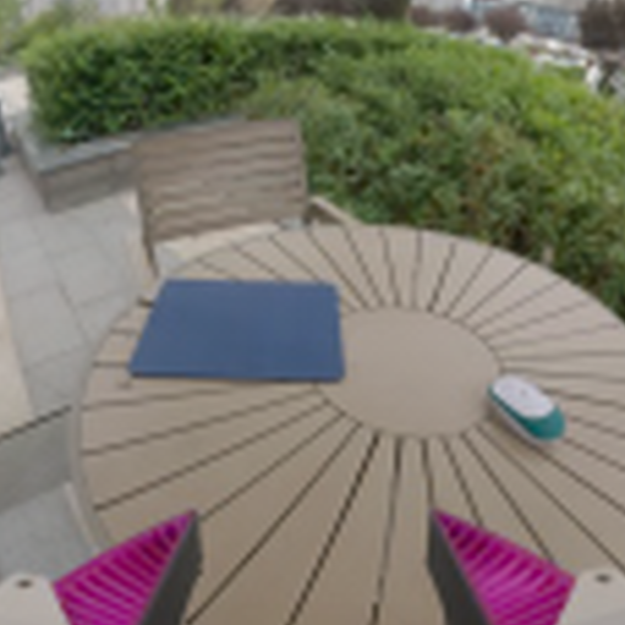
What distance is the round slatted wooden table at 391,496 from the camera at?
Along the camera's viewing axis, the round slatted wooden table at 391,496 is 418 mm out.
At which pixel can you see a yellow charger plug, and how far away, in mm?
I can't answer that: there isn't a yellow charger plug in the photo.
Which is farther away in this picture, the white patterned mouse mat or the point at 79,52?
I can't answer that: there isn't a white patterned mouse mat in the photo.
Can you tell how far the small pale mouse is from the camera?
Seen from the camera, the small pale mouse lies at a depth of 476 mm.
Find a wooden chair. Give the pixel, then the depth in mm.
222,183, 1232 mm
